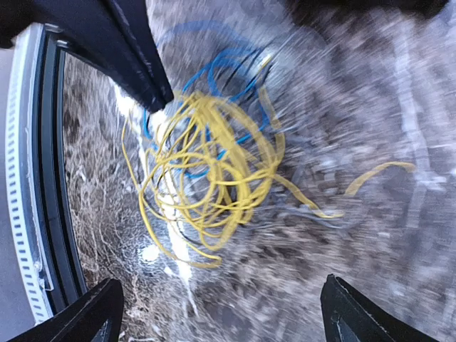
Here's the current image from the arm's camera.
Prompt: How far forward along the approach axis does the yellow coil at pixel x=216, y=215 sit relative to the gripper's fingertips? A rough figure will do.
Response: 9 cm

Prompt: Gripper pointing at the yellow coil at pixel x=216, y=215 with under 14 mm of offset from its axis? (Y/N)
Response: N

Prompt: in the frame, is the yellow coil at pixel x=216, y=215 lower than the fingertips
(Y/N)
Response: N

